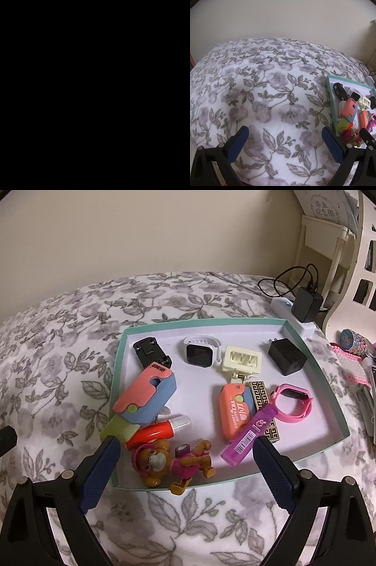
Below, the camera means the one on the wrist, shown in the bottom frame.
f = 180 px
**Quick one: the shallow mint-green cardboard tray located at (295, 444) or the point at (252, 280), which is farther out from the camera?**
The point at (252, 280) is deeper.

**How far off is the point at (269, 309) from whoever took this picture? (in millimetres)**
348 mm or so.

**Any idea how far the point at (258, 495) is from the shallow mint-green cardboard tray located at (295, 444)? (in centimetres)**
~7.7 cm

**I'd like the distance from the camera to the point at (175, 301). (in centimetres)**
It's 35.9 cm away.

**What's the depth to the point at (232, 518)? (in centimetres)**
The depth is 13.4 cm.

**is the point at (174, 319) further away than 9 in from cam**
yep

